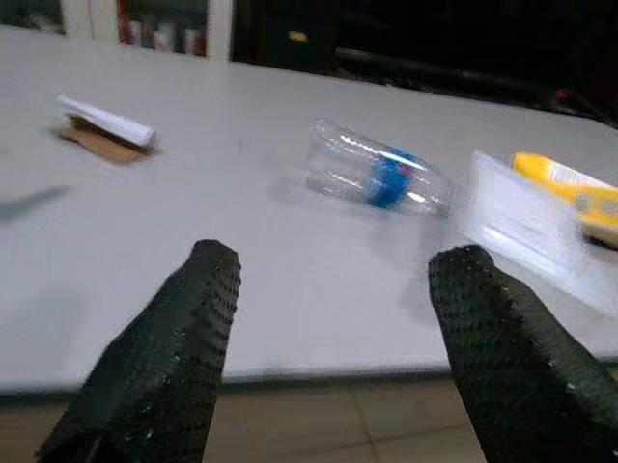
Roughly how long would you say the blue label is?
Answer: 2.0 inches
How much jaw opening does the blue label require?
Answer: 1.2 inches
